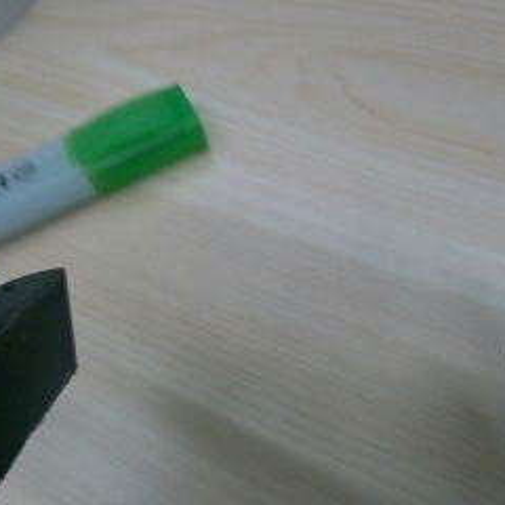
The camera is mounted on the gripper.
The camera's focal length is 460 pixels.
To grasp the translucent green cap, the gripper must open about 23 millimetres.
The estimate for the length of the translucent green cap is 40 millimetres.
